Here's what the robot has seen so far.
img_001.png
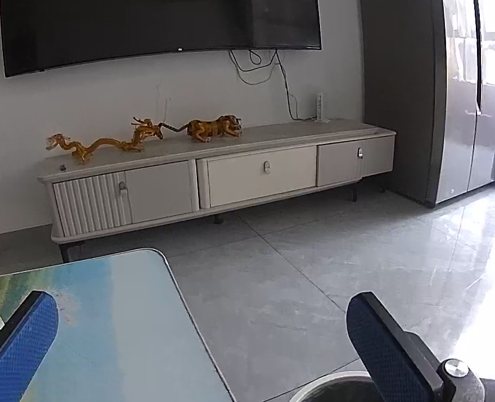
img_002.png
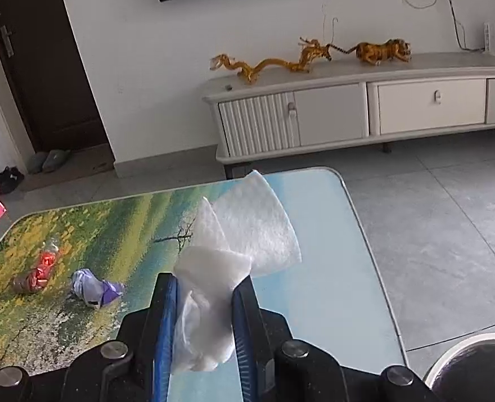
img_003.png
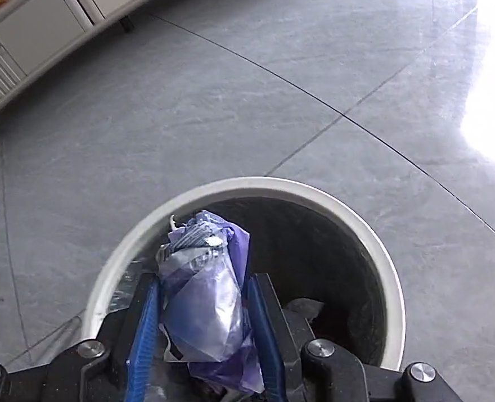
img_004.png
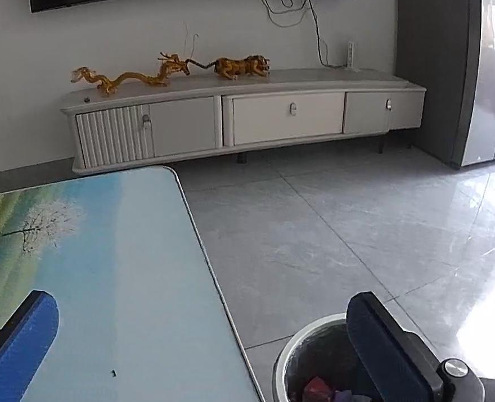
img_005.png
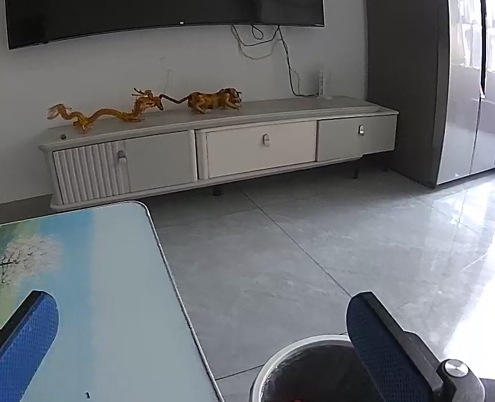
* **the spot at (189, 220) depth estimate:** 1.46 meters
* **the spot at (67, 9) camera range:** 1.16 meters
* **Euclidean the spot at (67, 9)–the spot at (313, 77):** 1.34 meters
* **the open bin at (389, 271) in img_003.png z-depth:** 0.23 meters
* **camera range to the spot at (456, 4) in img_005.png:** 1.32 meters
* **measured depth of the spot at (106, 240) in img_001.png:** 1.52 meters
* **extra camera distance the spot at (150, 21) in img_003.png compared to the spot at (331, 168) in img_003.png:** 0.59 meters
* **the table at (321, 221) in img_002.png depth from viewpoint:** 0.41 meters
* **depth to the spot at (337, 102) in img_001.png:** 2.00 meters
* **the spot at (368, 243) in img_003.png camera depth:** 0.24 meters
